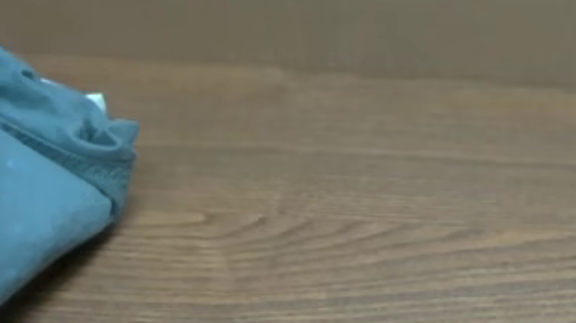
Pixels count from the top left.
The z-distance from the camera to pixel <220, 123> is fifty-one centimetres.
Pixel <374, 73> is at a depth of sixty-one centimetres.
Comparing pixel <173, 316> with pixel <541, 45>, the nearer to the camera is pixel <173, 316>.
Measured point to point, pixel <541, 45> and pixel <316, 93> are twenty-three centimetres apart.
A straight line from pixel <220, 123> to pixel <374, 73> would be eighteen centimetres long.
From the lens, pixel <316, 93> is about fifty-seven centimetres away.
